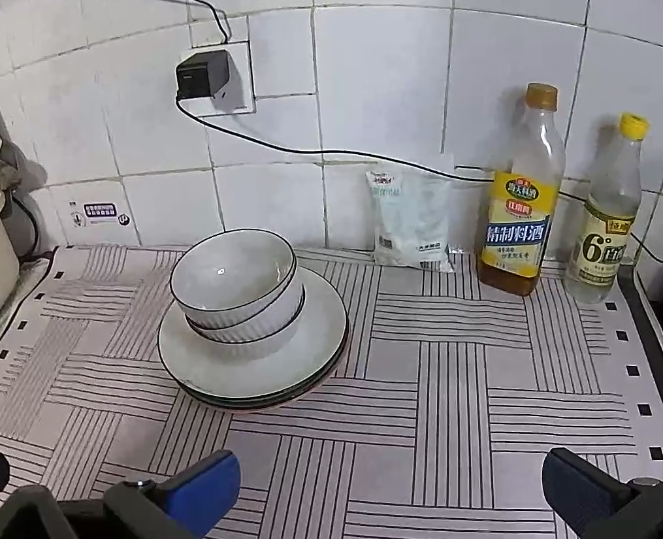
Tell which is farther away: the point at (430,205) or the point at (255,483).
Answer:
point at (430,205)
Estimate depth: the point at (439,249). Answer in centimeters.
Answer:
59.9
distance camera the point at (333,383)
Answer in centimeters.
Answer:
48.9
closer one? the point at (590,436) / the point at (103,370)
Answer:
point at (590,436)
In three-dimensional space, how far apart are the point at (333,383) and the point at (430,205)? Answer in centimeters.
Answer:
24.4
Determine whether the point at (365,4) is positioned at a distance of less than 110 centimeters from the camera. (Y/N)
Answer:
Y
